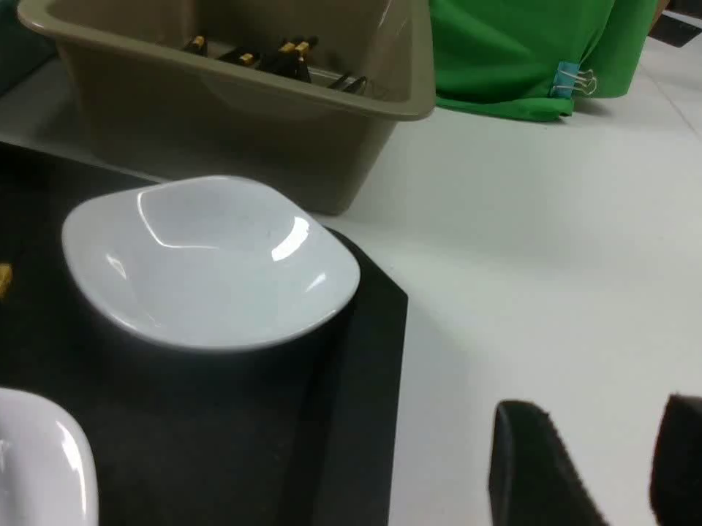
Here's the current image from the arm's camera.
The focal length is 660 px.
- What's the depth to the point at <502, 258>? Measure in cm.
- about 41.7 centimeters
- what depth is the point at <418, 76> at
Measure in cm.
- about 39.5 centimeters
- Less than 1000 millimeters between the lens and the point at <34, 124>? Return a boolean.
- true
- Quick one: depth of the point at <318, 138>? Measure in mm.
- about 372 millimeters
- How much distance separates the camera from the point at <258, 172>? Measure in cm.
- about 40.1 centimeters
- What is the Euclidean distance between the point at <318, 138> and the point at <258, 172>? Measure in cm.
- about 5.0 centimeters
